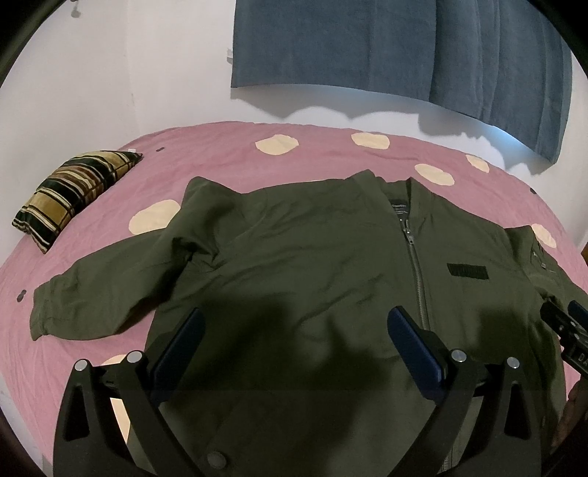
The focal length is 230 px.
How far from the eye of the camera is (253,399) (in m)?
0.145

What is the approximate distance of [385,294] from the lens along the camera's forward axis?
0.220m

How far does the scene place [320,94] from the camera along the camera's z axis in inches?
26.77

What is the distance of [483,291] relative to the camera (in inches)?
8.36

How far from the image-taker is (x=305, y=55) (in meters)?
0.512

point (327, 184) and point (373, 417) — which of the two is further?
point (327, 184)

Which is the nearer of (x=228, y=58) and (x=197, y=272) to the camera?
(x=197, y=272)

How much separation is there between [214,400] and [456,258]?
1.068 feet

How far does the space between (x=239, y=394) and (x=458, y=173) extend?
63.2 cm

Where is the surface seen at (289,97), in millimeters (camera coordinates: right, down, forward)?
(-23, -553, 705)

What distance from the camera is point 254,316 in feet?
0.655

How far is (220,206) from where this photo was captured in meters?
0.268

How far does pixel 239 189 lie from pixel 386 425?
383 millimetres

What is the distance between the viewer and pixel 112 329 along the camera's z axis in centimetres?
15.9

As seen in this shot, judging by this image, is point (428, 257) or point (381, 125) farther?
point (381, 125)

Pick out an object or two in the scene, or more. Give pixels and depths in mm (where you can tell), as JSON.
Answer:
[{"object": "olive-green jacket", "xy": [312, 264], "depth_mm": 249}, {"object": "bed", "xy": [228, 154], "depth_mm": 474}, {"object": "striped pillow", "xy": [74, 195]}]

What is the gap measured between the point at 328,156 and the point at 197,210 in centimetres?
33.5

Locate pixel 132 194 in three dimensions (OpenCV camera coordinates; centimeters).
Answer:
(-34.9, -11.2, 37.9)
